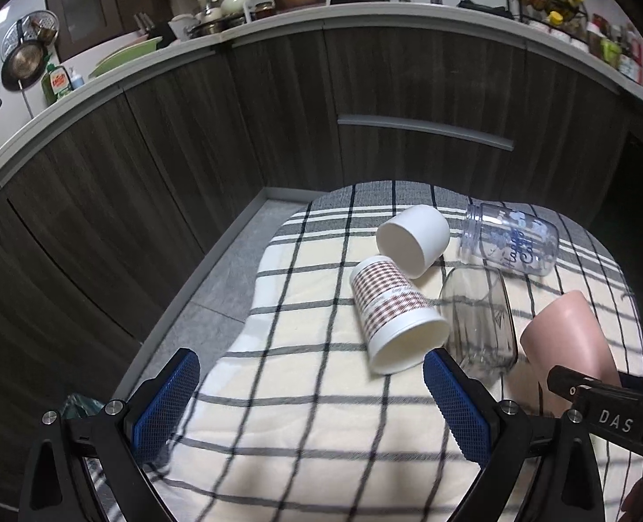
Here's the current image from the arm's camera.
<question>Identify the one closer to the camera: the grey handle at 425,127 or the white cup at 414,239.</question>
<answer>the white cup</answer>
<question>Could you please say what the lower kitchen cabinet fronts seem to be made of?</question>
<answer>Dark wood or wood-effect board.</answer>
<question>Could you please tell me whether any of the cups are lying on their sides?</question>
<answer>Yes, they are.</answer>
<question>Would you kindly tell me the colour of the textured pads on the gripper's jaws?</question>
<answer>The textured pads are dark blue.</answer>
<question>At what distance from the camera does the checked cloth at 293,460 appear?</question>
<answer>That's 0.182 meters.</answer>
